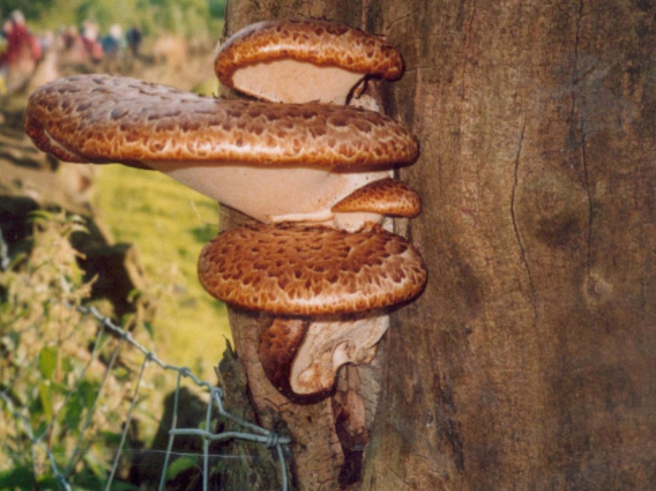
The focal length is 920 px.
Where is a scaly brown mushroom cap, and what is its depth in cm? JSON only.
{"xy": [205, 128], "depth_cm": 78.2}
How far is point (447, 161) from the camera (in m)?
0.888
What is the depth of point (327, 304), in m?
0.835
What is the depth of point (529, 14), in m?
0.830
